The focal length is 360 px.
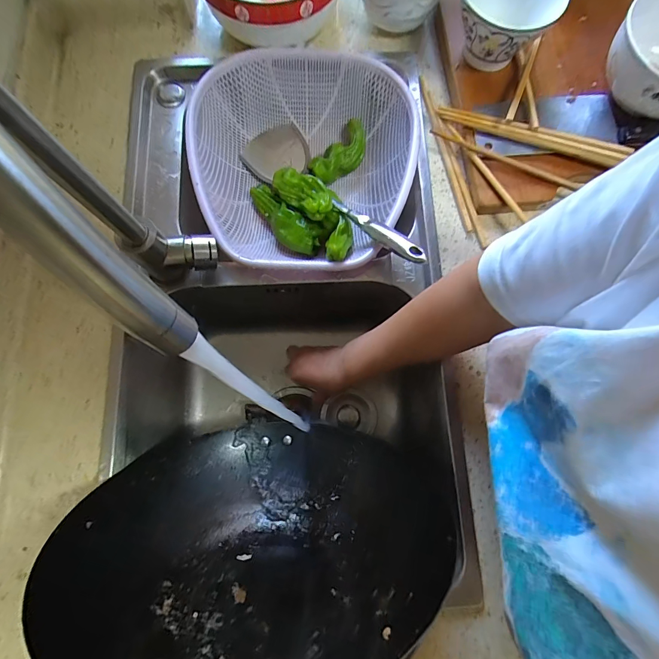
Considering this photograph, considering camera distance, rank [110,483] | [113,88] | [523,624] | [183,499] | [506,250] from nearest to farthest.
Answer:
[523,624] → [506,250] → [110,483] → [183,499] → [113,88]

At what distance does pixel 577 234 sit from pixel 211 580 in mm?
453

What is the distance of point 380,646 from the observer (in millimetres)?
290

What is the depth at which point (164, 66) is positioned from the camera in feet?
1.61

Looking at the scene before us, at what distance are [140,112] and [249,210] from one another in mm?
185

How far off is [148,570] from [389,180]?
545 mm

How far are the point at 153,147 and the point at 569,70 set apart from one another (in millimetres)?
563

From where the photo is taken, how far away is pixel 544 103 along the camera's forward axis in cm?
46.8

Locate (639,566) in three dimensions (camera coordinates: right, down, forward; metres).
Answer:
(0.145, 0.111, 0.170)

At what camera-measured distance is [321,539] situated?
428 millimetres

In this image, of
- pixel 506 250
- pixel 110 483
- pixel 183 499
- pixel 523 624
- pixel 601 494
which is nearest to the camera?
pixel 601 494

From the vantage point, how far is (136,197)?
460 millimetres

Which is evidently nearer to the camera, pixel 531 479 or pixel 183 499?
pixel 531 479

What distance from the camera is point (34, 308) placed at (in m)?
0.43

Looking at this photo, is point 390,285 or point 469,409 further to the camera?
point 390,285

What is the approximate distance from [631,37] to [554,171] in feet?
0.55

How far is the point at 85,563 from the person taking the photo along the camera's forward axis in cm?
32.5

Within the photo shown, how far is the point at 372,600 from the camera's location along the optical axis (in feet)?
1.11

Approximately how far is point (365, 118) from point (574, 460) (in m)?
0.52

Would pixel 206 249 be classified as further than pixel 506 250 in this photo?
Yes

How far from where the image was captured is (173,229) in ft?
1.50

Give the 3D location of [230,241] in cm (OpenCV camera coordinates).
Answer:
(-12.3, -10.9, 45.0)

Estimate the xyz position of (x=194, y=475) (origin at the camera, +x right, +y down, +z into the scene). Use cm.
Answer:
(-17.1, 18.5, 45.8)
